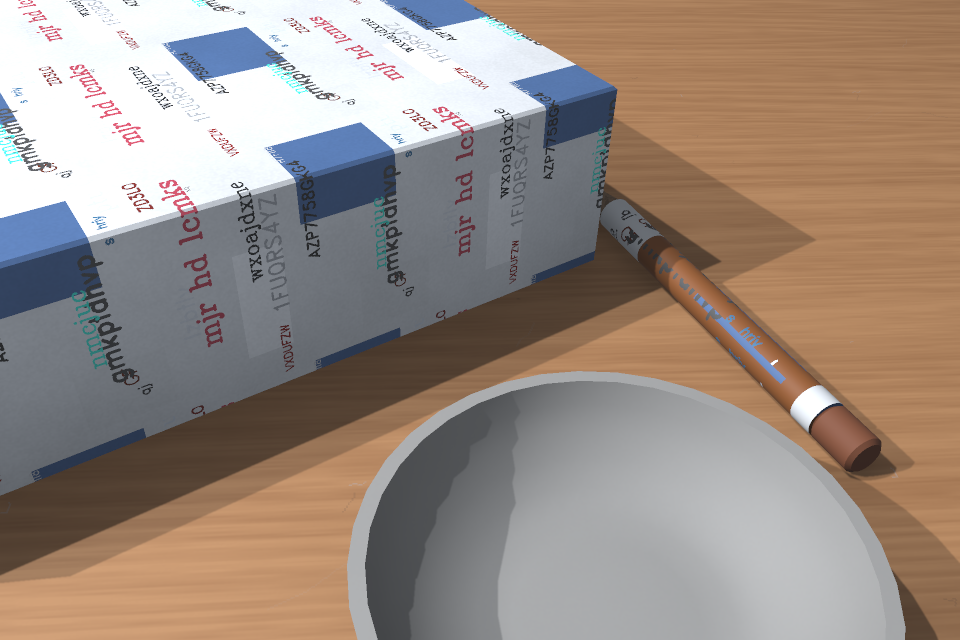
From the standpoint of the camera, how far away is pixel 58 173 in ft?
0.611

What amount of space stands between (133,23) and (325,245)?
0.101m

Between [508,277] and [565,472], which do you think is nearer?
[565,472]

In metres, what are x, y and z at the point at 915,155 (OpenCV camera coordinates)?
(0.154, -0.058, 0.319)

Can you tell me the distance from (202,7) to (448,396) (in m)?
0.137

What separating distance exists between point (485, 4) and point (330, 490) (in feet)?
0.962

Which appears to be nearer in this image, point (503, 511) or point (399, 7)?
point (503, 511)

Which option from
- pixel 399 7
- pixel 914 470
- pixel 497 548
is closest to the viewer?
pixel 497 548

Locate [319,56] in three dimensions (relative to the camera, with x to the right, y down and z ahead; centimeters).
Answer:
(-4.2, -6.9, 23.6)

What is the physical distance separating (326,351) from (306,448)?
0.090 feet

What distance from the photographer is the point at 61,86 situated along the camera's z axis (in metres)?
0.217

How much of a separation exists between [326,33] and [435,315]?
84 mm

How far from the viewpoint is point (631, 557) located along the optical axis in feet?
0.584

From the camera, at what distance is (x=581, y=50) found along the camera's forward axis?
38.2 centimetres

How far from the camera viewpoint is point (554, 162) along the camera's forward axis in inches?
9.04

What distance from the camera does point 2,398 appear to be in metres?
0.176

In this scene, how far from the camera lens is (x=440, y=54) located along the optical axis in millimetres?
239

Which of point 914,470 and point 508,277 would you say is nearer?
point 914,470

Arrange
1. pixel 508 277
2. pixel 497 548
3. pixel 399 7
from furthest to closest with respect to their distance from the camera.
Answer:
1. pixel 399 7
2. pixel 508 277
3. pixel 497 548

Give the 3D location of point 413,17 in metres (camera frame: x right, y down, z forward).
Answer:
(-0.019, -0.087, 0.259)

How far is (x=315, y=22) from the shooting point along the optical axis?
0.832 feet

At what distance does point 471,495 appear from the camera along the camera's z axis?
0.596ft

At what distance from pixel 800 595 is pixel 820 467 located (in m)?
0.024
